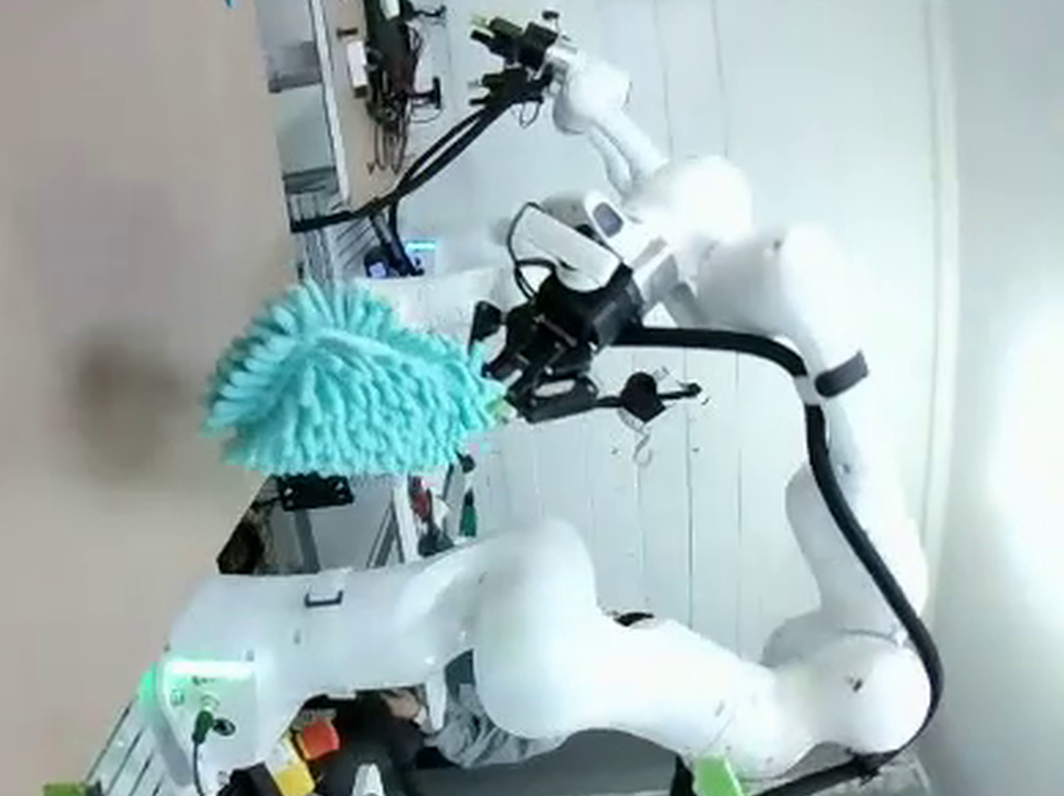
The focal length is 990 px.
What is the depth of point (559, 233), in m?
0.759
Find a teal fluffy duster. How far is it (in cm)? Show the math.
Pixel: (340, 392)
Endpoints: (352, 285), (352, 474)
Size in the image = 474 - 285 = 189 px
Actual size ≈ 10.9 cm
Distance from the camera = focal length * actual size / size in the image = 990 * 10.9 / 189 = 57.1 cm
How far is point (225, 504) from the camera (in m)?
0.700
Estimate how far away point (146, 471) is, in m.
0.568
